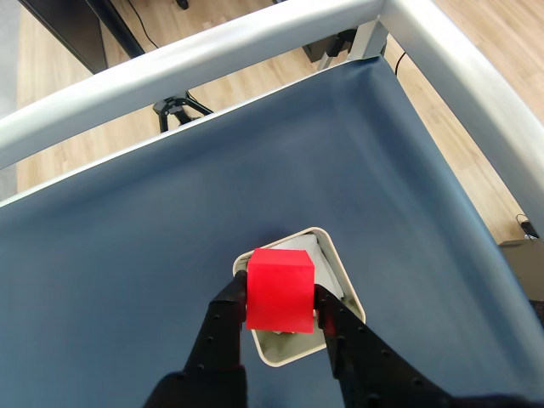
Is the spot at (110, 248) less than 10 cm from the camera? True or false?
false
